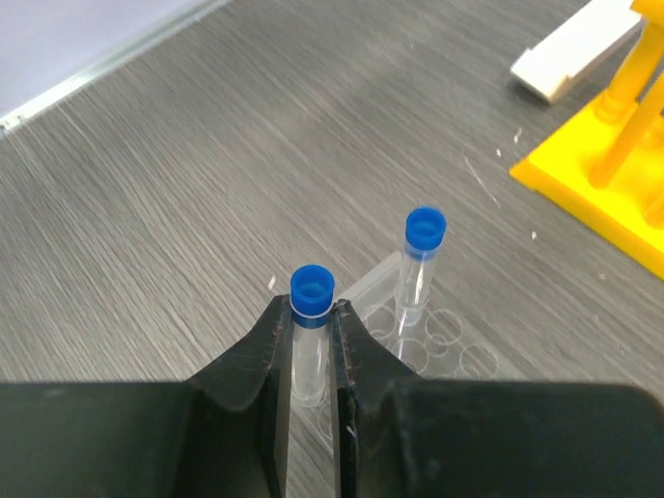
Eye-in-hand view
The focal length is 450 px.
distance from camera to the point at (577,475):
3.0 centimetres
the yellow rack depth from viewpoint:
23.0 centimetres
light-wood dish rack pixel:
Not found
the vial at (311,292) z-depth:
12.8 centimetres
